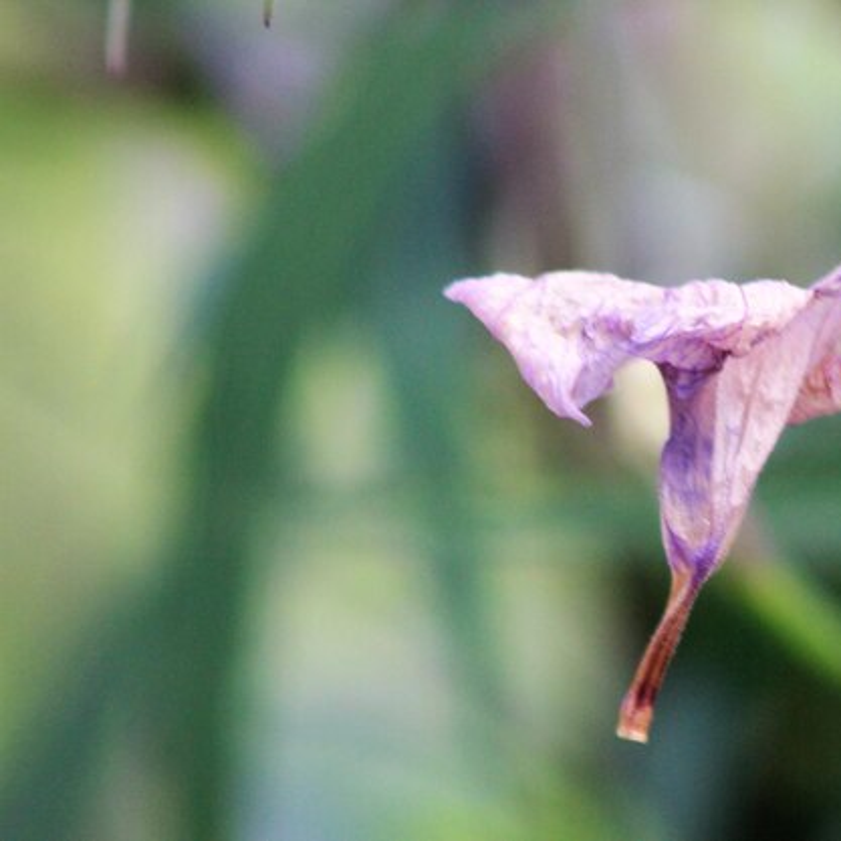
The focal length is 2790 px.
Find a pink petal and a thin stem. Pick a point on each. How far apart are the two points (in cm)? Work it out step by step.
Pink petal: pixel (620, 325), depth ≈ 19.0 cm
Thin stem: pixel (656, 660), depth ≈ 19.5 cm
Difference across the image ≈ 2.3 cm
Depth difference = 19.5 − 19.0 = 0.5 cm
Straight-line distance = √(difference across the image² + depth difference²) = √(2.3² + 0.5²) = 2.4 cm
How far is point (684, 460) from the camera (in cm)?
19.7
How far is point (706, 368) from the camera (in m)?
0.20
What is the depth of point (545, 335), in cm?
19.1
